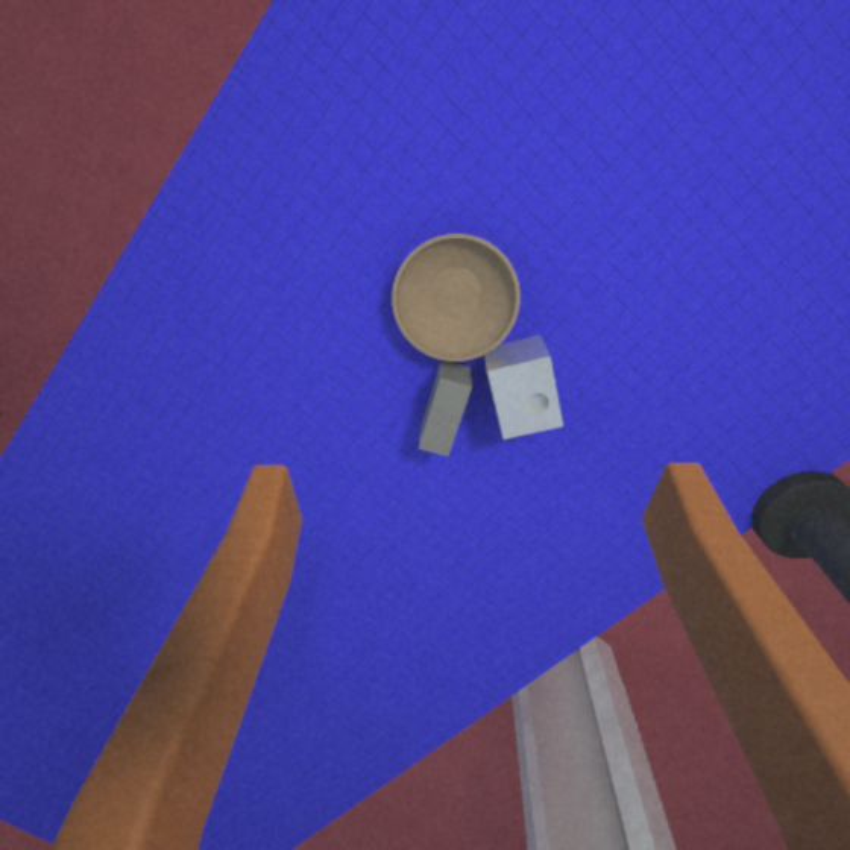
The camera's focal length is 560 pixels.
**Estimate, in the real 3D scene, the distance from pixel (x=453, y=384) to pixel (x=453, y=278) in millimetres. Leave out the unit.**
89

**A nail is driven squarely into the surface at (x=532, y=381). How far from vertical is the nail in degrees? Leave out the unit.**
0

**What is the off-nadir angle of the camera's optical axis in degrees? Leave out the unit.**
26

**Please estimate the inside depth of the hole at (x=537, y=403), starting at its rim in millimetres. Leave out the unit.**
9

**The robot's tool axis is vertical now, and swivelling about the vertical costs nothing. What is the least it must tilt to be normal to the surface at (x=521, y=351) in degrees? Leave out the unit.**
90

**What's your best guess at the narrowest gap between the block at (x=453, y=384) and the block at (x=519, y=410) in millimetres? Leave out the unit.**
15

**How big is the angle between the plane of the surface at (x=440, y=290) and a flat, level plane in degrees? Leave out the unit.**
0

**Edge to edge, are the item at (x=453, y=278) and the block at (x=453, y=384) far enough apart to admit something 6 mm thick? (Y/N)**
Y

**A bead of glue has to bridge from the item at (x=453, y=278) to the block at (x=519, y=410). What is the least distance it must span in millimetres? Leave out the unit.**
4

